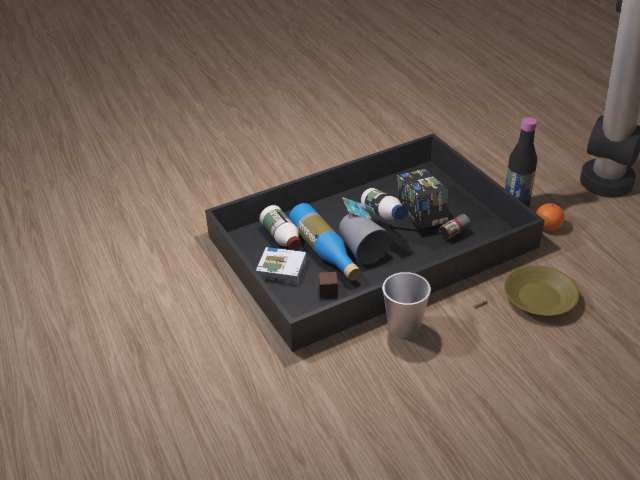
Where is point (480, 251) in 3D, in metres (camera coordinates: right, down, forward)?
(0.326, 0.023, 1.643)

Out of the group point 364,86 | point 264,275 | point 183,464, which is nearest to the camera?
point 183,464

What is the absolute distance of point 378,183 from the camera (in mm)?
1934

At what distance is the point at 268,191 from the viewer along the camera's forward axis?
179.7 centimetres

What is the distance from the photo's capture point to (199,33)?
2.606 metres

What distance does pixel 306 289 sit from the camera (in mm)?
1652

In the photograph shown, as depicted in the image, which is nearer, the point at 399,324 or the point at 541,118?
the point at 399,324

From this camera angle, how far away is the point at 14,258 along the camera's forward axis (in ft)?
5.761

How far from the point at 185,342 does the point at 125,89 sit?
104.7 cm

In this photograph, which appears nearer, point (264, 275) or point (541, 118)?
point (264, 275)

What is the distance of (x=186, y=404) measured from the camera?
56.41 inches

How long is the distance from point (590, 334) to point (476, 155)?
633mm

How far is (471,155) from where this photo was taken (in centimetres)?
202.2

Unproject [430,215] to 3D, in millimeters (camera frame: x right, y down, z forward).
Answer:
(238, -53, 1748)

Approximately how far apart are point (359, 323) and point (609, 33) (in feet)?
4.928

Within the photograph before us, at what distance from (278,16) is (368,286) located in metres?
1.355

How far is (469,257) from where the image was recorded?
1.635m
